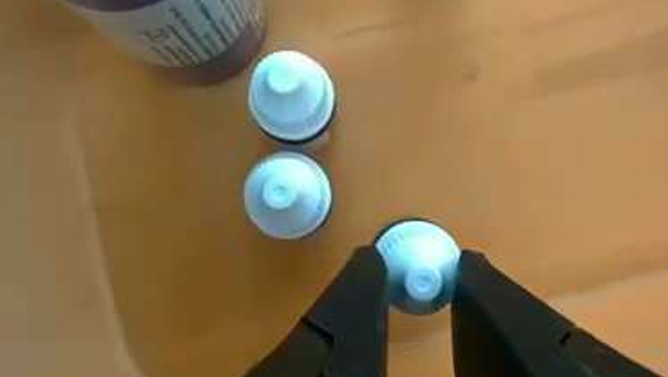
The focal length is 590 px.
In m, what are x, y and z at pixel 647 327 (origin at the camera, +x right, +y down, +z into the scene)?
(0.084, 0.037, 0.151)

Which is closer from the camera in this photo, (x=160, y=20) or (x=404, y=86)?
(x=160, y=20)

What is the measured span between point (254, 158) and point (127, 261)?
41mm

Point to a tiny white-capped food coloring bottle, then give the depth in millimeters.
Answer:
(417, 258), 98 millimeters

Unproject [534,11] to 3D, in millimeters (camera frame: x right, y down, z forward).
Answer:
(54, -48, 153)

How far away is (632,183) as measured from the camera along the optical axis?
151mm

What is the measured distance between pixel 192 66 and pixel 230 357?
7.3 cm

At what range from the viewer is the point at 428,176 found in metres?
0.15

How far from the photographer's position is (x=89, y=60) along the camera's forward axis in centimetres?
15.4

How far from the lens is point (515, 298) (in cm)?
8.4

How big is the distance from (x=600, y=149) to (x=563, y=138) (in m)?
0.01

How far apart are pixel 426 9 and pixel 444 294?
0.09 metres

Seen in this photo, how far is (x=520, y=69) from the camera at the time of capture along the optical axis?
153mm

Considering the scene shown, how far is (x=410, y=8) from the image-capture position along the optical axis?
153 mm

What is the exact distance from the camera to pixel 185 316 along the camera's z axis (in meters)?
0.15

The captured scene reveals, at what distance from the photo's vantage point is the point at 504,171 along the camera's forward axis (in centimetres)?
15.2

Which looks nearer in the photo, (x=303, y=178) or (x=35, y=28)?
(x=303, y=178)

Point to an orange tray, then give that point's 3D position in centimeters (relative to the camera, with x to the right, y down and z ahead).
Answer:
(665, 160), at (9.0, -0.8, 15.1)
